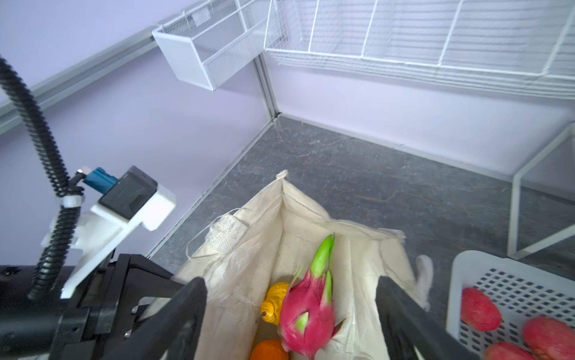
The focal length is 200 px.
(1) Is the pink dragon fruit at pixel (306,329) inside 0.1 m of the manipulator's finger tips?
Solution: No
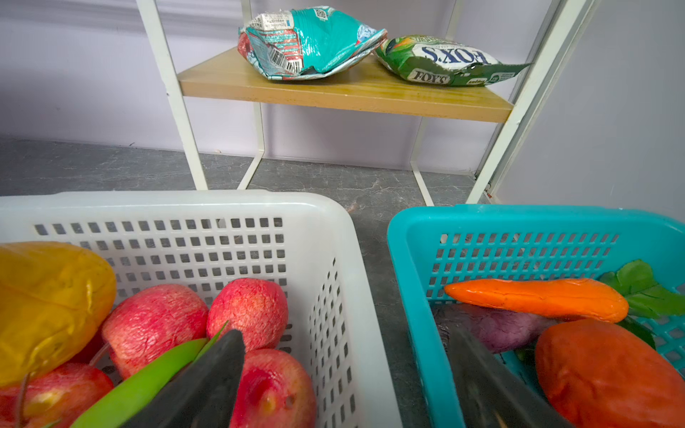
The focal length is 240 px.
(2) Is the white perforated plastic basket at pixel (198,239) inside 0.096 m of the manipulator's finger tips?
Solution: No
